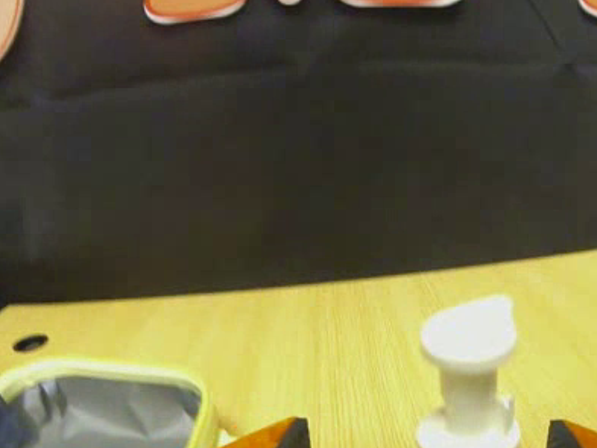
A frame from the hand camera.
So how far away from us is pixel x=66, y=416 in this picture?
around 407 mm
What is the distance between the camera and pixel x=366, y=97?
around 557 mm
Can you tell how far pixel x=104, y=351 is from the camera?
around 570 mm
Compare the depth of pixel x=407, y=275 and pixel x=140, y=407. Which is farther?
pixel x=407, y=275
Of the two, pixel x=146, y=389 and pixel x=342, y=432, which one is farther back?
pixel x=146, y=389
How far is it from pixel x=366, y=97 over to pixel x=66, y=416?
around 515 mm
